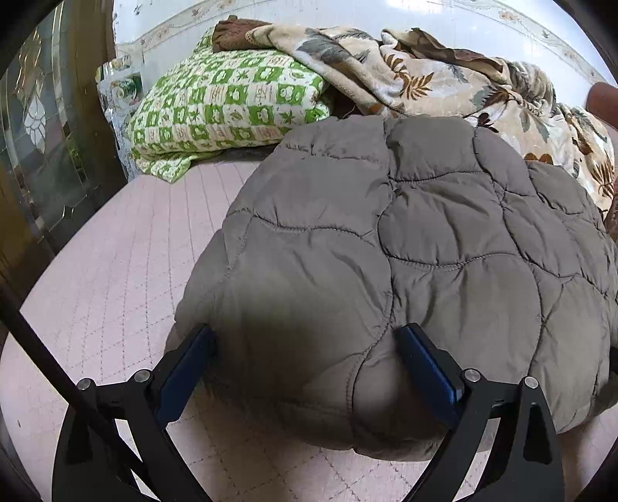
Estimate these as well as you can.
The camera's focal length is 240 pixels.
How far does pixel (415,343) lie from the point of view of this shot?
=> Depth: 9.0 cm.
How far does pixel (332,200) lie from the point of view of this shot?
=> Depth: 15.4 cm.
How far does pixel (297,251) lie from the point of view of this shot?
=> Depth: 13.2 cm.
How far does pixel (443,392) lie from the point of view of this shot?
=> Depth: 6.2 cm.
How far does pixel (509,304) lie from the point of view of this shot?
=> Depth: 9.1 cm.
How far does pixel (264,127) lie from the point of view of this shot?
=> Depth: 35.3 cm.
